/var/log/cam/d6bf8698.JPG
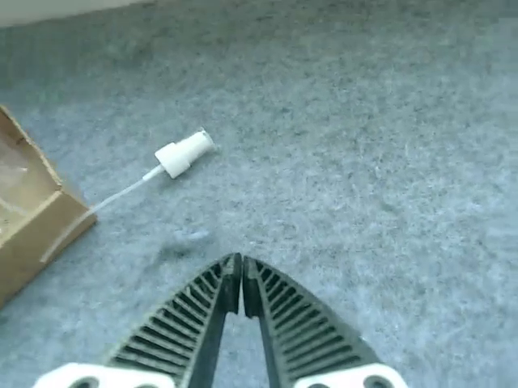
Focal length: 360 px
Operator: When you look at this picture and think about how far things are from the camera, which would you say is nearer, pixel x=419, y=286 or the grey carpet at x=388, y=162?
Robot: pixel x=419, y=286
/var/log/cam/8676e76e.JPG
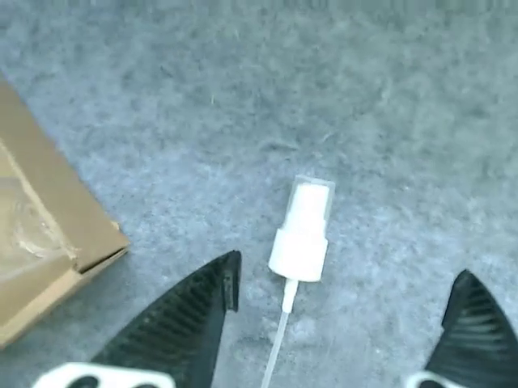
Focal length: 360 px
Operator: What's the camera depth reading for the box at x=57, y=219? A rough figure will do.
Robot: about 13 centimetres
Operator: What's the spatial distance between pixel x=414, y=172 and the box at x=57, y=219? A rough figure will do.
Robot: about 14 centimetres
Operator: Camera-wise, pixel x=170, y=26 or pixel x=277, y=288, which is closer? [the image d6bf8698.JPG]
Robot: pixel x=277, y=288
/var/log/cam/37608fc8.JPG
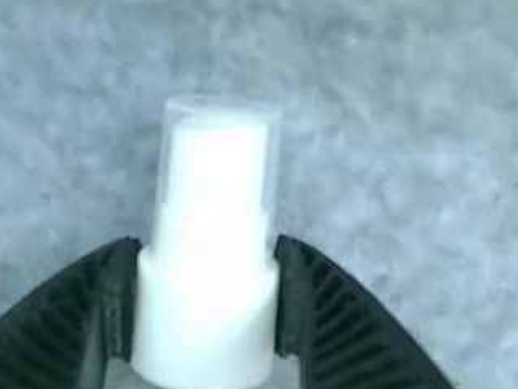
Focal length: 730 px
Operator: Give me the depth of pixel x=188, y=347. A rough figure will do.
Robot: about 11 centimetres
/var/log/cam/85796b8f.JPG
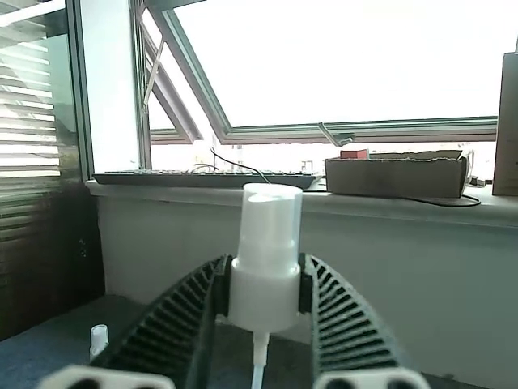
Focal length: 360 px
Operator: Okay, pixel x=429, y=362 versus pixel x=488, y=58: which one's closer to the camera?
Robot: pixel x=429, y=362
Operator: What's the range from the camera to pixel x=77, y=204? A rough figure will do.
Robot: about 79 centimetres
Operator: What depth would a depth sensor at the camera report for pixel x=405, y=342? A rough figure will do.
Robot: about 55 centimetres
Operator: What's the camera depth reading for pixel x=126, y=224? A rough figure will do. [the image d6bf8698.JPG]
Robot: about 26 centimetres
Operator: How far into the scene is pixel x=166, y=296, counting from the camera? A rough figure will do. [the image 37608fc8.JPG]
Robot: about 11 centimetres
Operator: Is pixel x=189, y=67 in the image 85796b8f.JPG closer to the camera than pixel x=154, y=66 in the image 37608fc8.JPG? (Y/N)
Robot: N
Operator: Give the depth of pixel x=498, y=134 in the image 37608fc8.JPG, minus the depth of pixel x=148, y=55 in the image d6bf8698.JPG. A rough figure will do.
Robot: -24 centimetres
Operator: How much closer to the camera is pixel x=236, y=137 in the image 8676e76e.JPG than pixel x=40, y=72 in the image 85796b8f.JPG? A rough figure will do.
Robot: 55 centimetres
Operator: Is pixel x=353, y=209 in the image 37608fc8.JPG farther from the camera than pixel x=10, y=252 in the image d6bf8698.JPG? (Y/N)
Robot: N
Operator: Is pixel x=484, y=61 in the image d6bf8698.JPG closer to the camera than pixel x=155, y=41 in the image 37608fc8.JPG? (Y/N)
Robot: N
